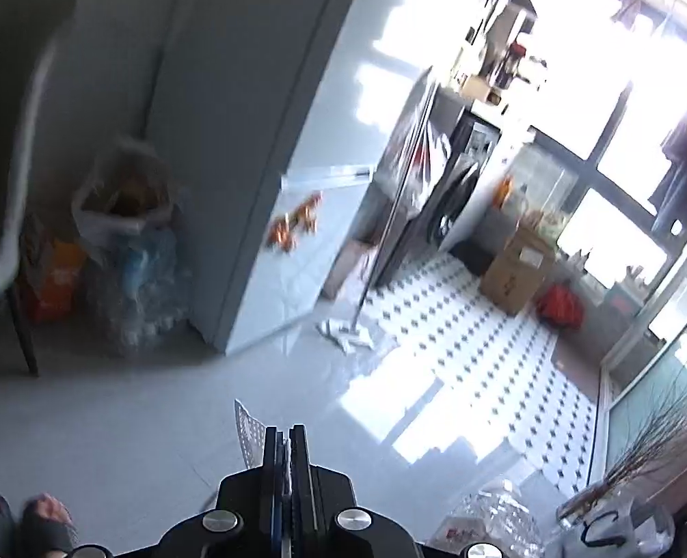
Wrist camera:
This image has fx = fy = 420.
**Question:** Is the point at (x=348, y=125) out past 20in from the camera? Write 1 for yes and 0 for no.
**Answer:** 1

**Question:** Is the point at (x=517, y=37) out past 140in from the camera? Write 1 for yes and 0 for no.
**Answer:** 0

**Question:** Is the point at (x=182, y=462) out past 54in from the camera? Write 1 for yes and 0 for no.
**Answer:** 0

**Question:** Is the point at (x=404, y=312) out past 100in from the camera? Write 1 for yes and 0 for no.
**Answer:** 0

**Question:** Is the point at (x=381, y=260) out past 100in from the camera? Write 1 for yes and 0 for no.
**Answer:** 0

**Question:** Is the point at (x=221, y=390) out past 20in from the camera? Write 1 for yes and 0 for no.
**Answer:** 1

